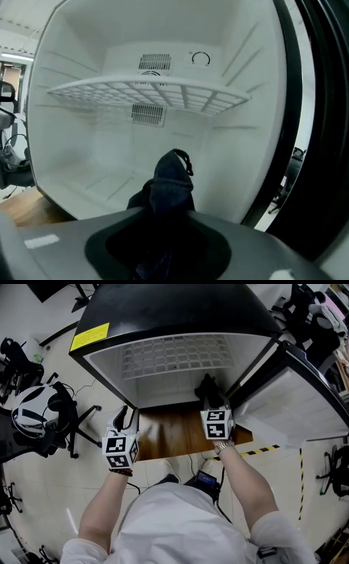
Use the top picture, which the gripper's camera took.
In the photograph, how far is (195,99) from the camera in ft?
0.539

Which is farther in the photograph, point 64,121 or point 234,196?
point 64,121

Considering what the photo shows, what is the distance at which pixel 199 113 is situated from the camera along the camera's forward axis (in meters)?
0.279

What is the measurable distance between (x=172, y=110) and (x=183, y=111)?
0.029 m

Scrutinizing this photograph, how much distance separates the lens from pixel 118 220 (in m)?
0.058

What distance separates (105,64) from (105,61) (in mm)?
11

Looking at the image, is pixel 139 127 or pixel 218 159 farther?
pixel 139 127

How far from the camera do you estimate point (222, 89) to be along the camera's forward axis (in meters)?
0.108

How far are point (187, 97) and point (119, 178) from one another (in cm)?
25.1

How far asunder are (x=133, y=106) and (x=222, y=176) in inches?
11.13

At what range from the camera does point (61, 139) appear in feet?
0.639

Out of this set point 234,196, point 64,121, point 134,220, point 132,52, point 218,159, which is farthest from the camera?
point 132,52

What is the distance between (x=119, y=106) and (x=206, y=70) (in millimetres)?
260

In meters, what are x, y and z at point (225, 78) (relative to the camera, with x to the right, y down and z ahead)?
(0.102, -0.121, 0.201)

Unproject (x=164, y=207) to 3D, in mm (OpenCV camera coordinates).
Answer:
(-8, 59, 86)

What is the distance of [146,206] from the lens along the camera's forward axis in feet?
0.293

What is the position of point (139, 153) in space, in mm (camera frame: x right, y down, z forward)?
(-103, 39, 310)

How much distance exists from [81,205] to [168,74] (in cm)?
35.5

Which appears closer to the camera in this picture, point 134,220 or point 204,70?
point 134,220

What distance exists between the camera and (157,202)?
0.286 ft

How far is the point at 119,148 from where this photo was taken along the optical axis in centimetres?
31.6

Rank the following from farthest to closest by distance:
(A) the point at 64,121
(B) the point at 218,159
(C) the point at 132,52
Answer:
(C) the point at 132,52 > (A) the point at 64,121 > (B) the point at 218,159

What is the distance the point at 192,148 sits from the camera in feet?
0.949
